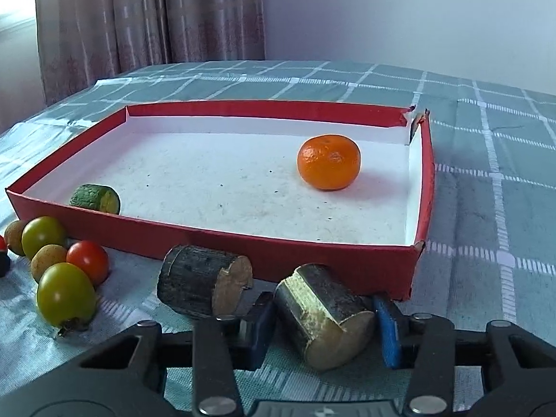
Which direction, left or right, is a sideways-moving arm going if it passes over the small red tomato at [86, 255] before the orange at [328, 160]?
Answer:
right
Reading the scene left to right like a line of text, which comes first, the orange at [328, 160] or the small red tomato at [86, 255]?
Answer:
the small red tomato
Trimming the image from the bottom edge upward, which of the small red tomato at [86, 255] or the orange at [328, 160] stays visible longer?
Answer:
the orange
